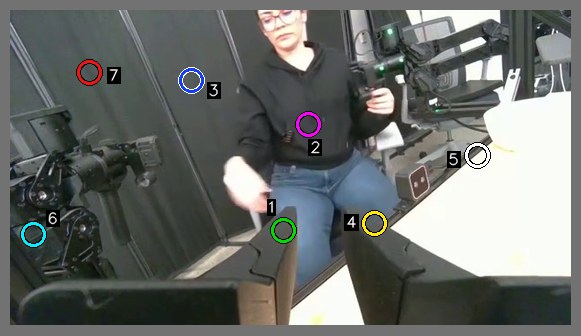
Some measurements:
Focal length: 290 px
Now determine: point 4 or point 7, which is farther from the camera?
point 7
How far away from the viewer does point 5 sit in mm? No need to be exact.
548 millimeters
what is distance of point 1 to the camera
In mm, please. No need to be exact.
82 millimeters
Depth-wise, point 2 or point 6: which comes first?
point 6
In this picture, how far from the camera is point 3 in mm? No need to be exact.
1772 millimeters
